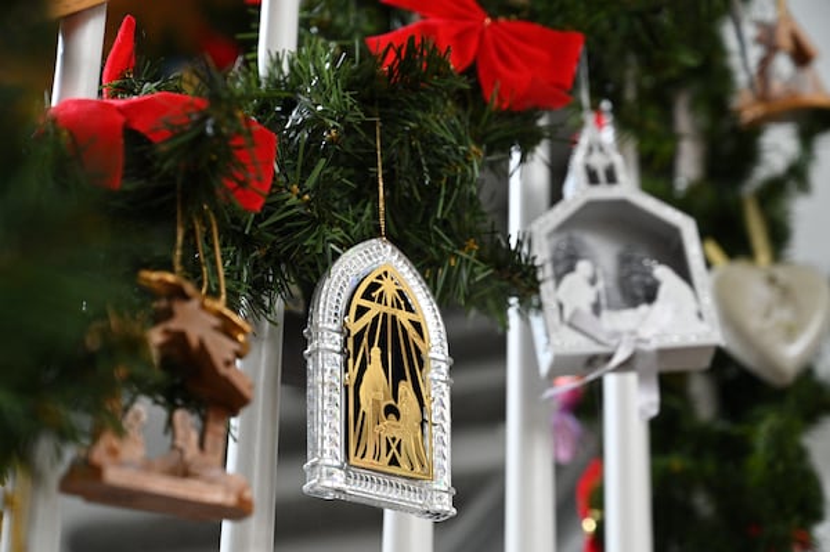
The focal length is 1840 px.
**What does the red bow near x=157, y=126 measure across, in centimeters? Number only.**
7.5

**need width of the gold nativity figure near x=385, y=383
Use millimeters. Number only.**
29

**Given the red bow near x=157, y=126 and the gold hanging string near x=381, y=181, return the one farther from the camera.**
gold hanging string

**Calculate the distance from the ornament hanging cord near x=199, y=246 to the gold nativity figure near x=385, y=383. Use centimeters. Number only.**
10.5

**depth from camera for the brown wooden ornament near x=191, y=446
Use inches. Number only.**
22.8

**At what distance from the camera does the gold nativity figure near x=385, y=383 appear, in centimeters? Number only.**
68.6

